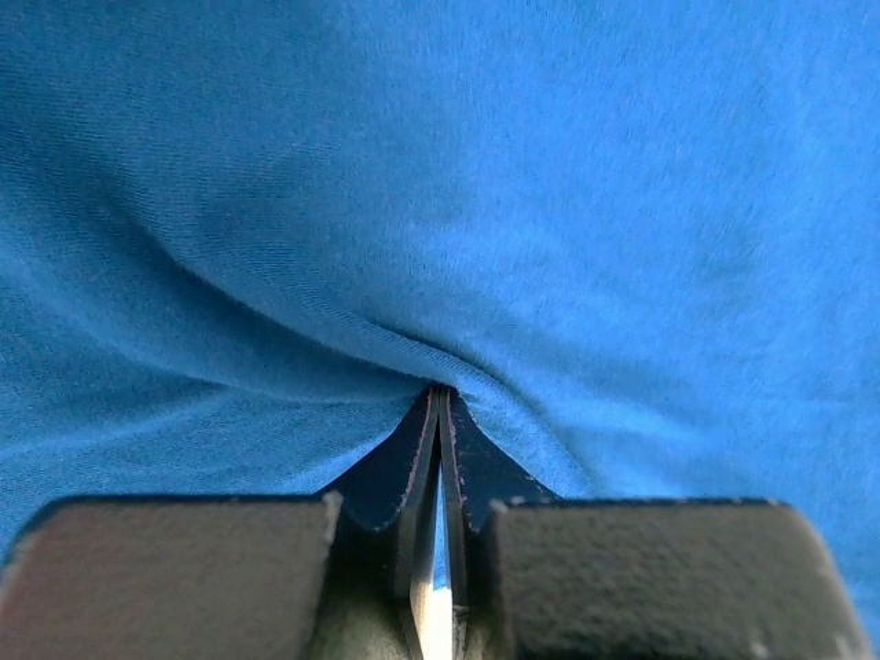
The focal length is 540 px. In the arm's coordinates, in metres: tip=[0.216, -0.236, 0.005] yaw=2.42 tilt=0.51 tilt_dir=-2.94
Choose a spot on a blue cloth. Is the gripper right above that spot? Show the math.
Blue cloth: pixel (591, 213)
Going straight down, the gripper lands at: (437, 400)
Error right in the picture ~ 0.035 m
Error up in the picture ~ 0.052 m
Picture right, in the arm's axes = (cos(yaw), sin(yaw)) = (cos(2.42), sin(2.42)) = (-0.751, 0.661)
Picture up, in the arm's axes = (-sin(yaw), cos(yaw)) = (-0.661, -0.751)
Move = error right * picture right + error up * picture up = 0.035 * (-0.751, 0.661) + 0.052 * (-0.661, -0.751) = (-0.061, -0.016) m
New position = tip + move = (0.216, -0.236) + (-0.061, -0.016) = (0.155, -0.252) m
Length of the move = sqrt((-0.061)**2 + (-0.016)**2) = 0.063 m
Lined up (within 0.02 m)? 0.063 >= 0.02, so no
